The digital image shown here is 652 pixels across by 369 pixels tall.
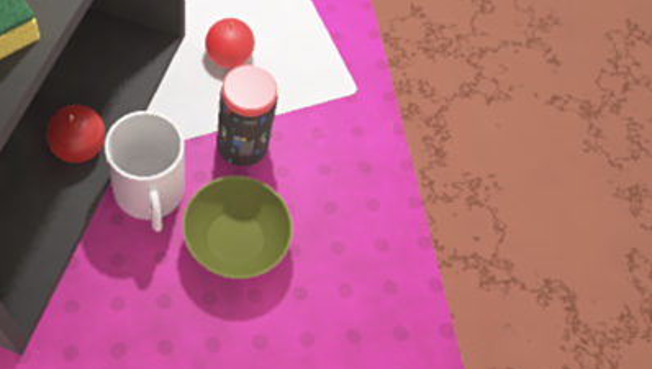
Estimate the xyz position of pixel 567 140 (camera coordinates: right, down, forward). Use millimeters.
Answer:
(602, -119, 1988)

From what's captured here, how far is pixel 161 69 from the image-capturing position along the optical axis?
3.071 feet

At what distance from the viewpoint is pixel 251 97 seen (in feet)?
2.623

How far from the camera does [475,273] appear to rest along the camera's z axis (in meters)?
1.774

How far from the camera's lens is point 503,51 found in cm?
209.2

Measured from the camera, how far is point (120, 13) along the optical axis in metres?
0.956

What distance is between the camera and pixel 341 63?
1008 millimetres

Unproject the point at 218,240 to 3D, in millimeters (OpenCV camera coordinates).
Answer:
(-128, 67, 857)

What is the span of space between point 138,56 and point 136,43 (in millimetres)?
23

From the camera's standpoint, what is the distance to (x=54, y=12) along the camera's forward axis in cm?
57.6

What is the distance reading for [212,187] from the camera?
849 mm

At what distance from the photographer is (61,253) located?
800 millimetres

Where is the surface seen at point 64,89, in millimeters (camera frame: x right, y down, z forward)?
(-342, -124, 897)
